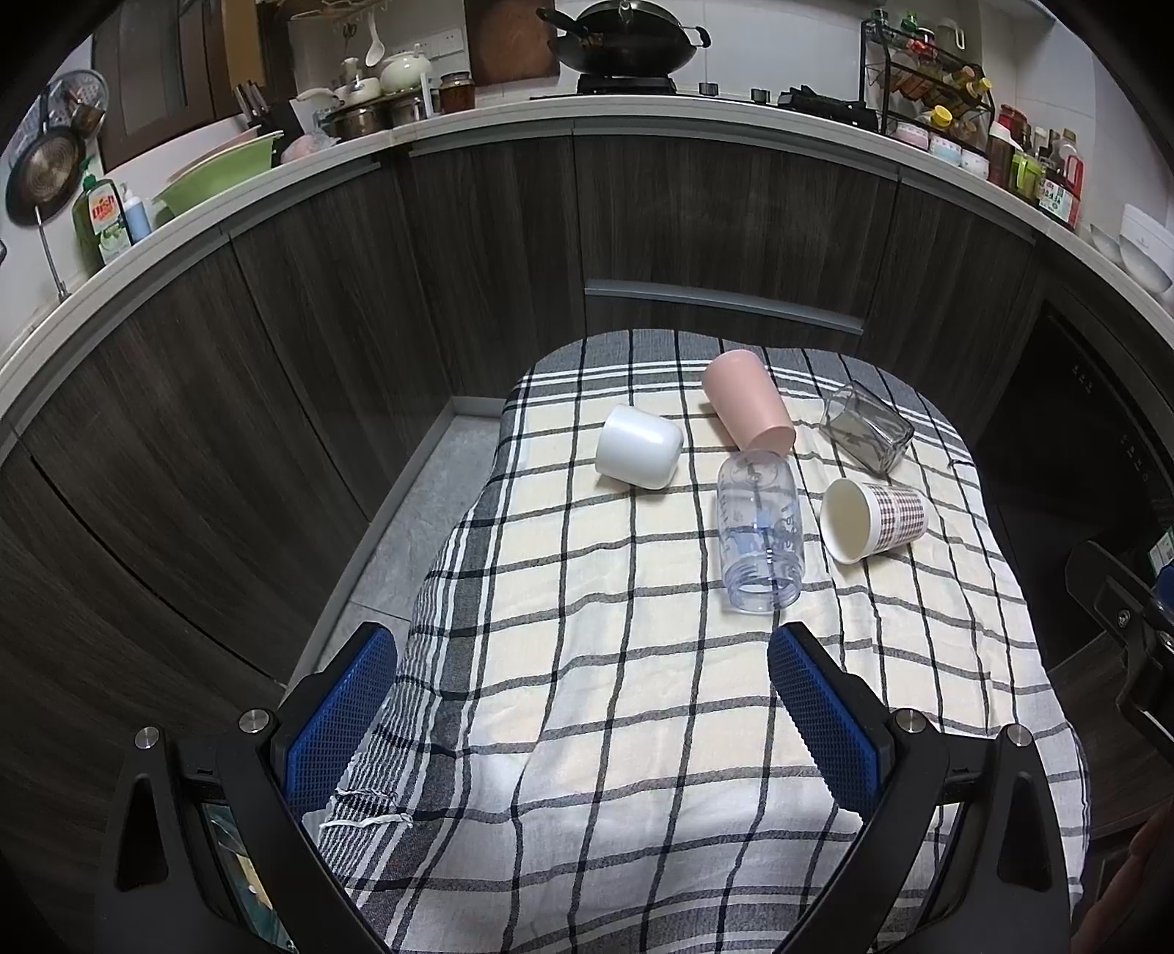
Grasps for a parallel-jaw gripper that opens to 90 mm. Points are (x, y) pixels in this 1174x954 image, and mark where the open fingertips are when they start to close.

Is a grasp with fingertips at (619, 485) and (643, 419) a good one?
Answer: Yes

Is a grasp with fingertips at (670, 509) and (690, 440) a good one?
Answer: No

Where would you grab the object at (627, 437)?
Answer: [[593, 446], [690, 456]]

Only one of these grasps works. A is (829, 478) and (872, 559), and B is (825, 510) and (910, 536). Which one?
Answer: A

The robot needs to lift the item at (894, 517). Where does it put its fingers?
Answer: [[831, 477], [872, 560]]

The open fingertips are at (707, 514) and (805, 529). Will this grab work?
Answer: Yes

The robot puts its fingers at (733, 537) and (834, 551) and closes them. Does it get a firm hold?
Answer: No

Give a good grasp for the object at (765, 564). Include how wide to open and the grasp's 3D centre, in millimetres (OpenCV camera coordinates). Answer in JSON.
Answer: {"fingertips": [[705, 524], [807, 528]], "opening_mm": 86, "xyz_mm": [139, 23, 334]}

